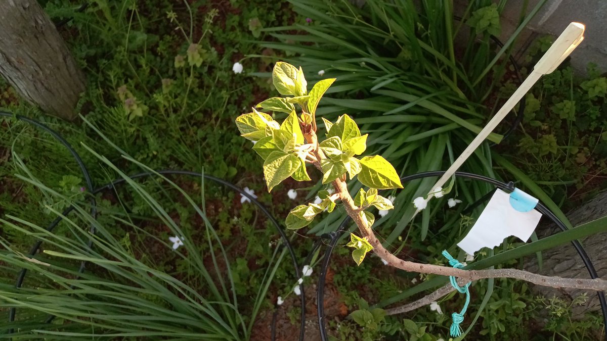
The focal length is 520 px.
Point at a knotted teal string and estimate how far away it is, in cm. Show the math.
Pixel: (461, 289)
Edge pixels: (446, 250), (460, 334)
Span in the image = √((460 - 446)² + (334 - 250)²) = 85 px
Physical span ≈ 10.0 cm
Depth = focal length · physical span / span in the image = 520 · 10.0 / 85 = 61.2 cm
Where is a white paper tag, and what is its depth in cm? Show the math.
Pixel: (500, 224)
Edge pixels: (457, 244), (536, 199)
Span in the image = √((536 - 457)² + (244 - 199)²) = 91 px
Physical span ≈ 10.9 cm
Depth = focal length · physical span / span in the image = 520 · 10.9 / 91 = 62.3 cm
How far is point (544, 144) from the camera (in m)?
0.838
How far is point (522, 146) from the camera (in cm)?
86.3
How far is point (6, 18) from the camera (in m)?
0.770
